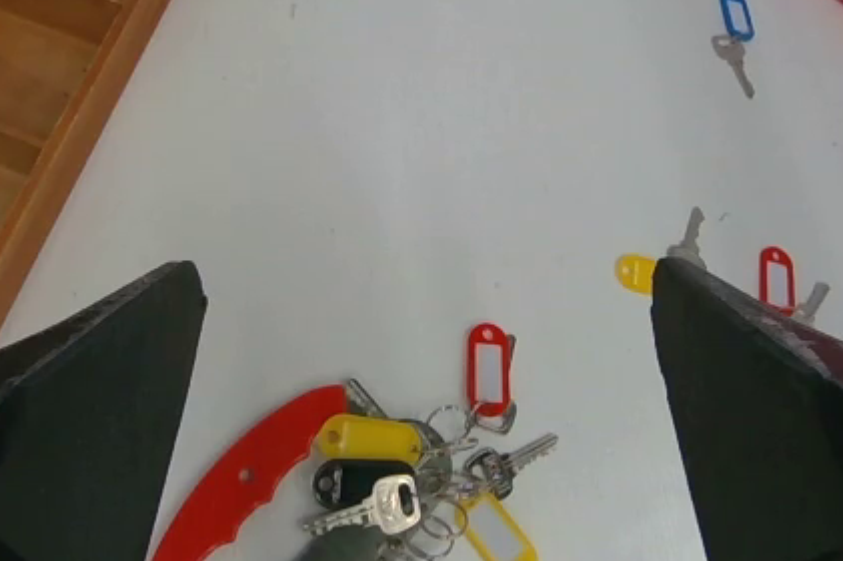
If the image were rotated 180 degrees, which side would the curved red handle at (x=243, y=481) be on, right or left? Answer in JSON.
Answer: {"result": "right"}
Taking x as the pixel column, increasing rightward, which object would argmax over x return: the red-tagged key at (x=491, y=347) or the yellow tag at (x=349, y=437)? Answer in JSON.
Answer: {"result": "the red-tagged key"}
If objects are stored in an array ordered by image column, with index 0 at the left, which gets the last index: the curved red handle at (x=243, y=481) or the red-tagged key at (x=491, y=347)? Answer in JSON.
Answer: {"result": "the red-tagged key"}
